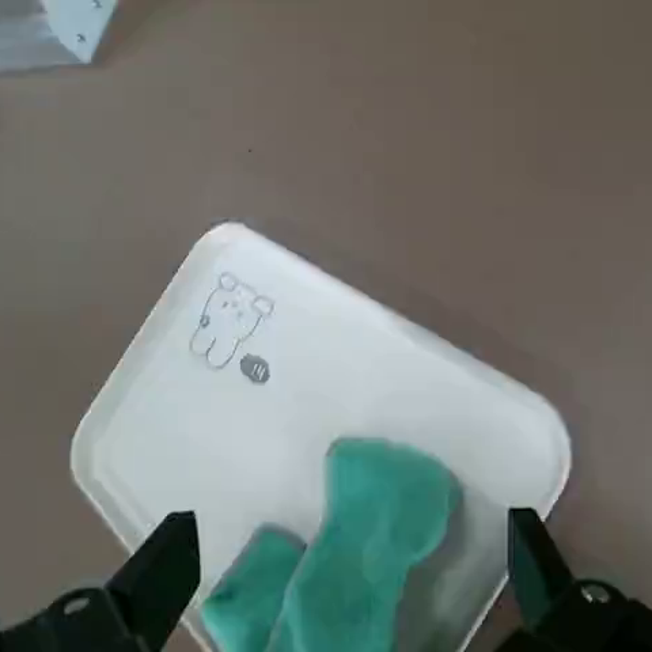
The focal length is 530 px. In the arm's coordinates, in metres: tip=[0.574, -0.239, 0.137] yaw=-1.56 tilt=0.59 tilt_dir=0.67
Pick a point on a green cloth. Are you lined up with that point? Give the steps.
Green cloth: at (241, 610)
Going straight down, the gripper lands at: (468, 511)
Offset right in the image ≈ -0.120 m
Offset up in the image ≈ -0.049 m
Image right, in the arm's axes = (cos(yaw), sin(yaw)) = (cos(-1.56), sin(-1.56)) = (0.011, -1.000)
Image up, in the arm's axes = (-sin(yaw), cos(yaw)) = (1.000, 0.011)
Move = offset right * image right + offset up * image up = -0.120 * (0.011, -1.000) + (-0.049) * (1.000, 0.011) = (-0.050, 0.119) m
Goal = tip + move = (0.574, -0.239) + (-0.050, 0.119) = (0.524, -0.120) m
Length of the move = sqrt((-0.050)^2 + 0.119^2) = 0.129 m
Lined up (within 0.02 m)? 0.129 >= 0.02, so no
